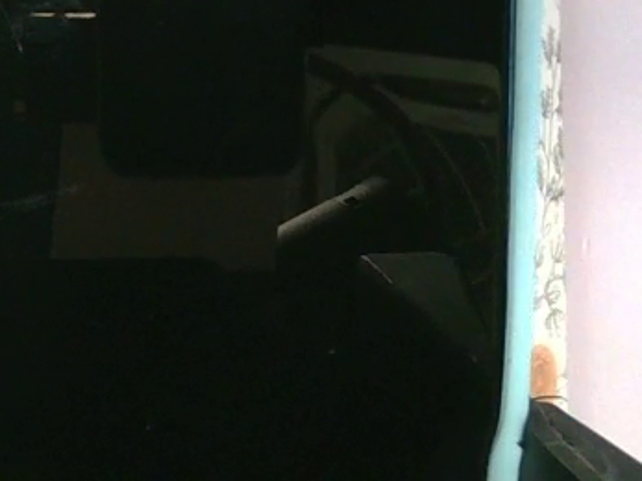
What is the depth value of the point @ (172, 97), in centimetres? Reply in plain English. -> About 8.0 centimetres.
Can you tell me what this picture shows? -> A dark, glossy surface with faint reflections fills most of the view, with a light blue edge, a patterned strip and a pale pink area on the right.
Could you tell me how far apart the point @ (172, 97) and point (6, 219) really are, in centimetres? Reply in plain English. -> Just about 2.1 centimetres.
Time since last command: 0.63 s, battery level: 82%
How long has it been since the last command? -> 0.63 s
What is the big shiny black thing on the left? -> It's a dark, glossy, reflective panel, though it's not clear what it belongs to.
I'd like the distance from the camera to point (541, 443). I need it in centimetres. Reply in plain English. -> The camera is 8.7 centimetres from point (541, 443).
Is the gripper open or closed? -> Can't tell from this view.
